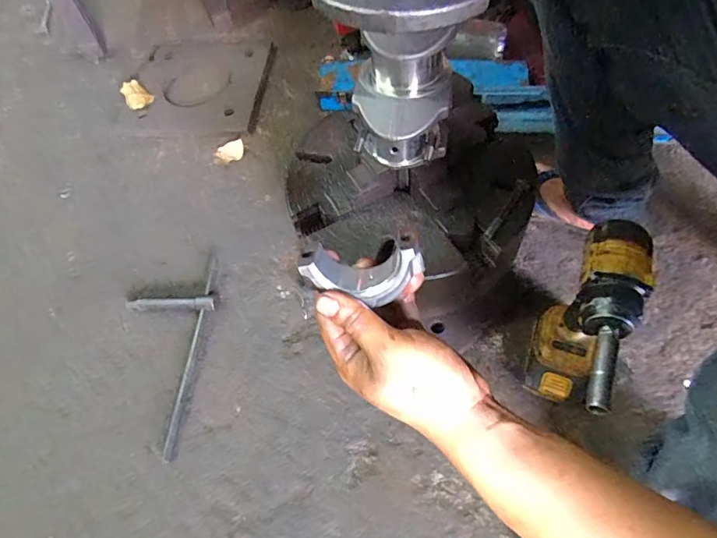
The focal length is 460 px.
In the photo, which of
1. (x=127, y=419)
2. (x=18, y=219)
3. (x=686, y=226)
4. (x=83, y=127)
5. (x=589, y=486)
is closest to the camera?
(x=589, y=486)

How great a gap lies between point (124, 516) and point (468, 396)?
1.794ft

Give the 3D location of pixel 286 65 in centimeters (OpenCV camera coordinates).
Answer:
(-16.2, -46.1, 104.8)

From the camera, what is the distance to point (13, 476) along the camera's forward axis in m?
0.644

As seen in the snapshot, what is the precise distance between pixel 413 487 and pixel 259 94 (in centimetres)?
82.4

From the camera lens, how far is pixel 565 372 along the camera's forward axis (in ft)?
1.912

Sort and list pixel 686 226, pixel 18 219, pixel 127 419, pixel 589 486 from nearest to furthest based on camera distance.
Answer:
1. pixel 589 486
2. pixel 127 419
3. pixel 686 226
4. pixel 18 219

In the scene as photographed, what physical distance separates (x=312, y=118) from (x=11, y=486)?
0.809 metres

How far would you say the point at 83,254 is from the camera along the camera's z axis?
0.823m

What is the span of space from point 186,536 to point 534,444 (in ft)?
1.642

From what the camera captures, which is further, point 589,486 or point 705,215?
point 705,215

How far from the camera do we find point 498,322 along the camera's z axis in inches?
27.26

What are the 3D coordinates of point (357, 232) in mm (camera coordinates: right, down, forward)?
(-1, -41, 521)

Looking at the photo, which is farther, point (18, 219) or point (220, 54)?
point (220, 54)

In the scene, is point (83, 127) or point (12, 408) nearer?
point (12, 408)

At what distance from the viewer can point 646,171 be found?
0.613 meters

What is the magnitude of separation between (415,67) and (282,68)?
72.5 cm

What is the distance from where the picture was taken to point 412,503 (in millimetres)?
575

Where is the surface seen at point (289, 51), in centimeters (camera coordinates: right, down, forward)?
(-16.2, -51.5, 109.6)

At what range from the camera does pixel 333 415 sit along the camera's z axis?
0.642 metres

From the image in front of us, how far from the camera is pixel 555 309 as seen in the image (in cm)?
61.7

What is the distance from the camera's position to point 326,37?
3.718 ft

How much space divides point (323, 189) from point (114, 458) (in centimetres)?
47.0
